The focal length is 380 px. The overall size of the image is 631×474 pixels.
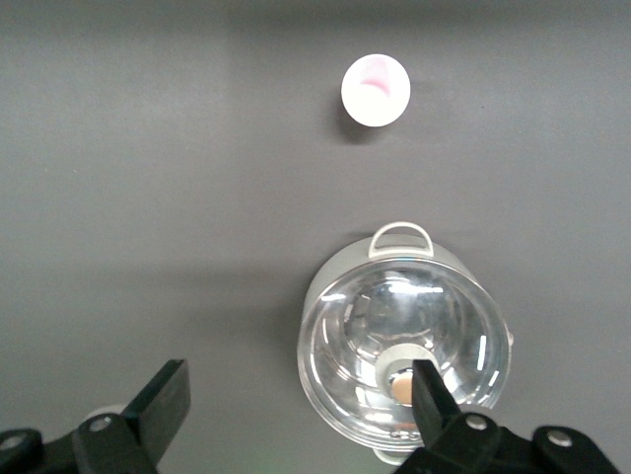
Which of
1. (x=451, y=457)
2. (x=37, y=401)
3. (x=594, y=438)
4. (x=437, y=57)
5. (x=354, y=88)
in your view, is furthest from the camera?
(x=37, y=401)

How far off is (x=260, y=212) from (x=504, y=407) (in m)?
0.48

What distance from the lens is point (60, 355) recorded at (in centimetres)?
60.7

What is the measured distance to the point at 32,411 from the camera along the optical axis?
63.0cm

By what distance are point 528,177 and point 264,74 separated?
38.2 cm

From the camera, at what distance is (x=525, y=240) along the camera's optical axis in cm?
53.1

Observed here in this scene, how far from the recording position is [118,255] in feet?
1.86

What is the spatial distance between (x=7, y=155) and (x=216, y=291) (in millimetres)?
358

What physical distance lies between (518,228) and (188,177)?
0.47 metres

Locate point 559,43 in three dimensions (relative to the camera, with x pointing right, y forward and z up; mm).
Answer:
(307, 480, 247)

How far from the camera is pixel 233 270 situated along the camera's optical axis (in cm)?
56.2

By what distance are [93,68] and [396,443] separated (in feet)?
2.05

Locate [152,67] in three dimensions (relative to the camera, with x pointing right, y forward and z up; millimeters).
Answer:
(-224, 511, 230)

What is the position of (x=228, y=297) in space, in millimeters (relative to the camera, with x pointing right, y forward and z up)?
(-135, 571, -89)

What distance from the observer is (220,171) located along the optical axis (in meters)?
0.53

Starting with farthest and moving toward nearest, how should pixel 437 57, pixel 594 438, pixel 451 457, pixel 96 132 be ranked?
pixel 594 438 → pixel 96 132 → pixel 437 57 → pixel 451 457

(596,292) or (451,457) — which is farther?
(596,292)

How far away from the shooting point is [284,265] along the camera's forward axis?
1.826 ft

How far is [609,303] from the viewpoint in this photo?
0.54 metres

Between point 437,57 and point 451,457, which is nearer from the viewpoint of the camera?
point 451,457

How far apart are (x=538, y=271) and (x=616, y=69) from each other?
0.904 feet

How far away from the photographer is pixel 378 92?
19.04 inches

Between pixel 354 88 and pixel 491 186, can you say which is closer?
pixel 354 88
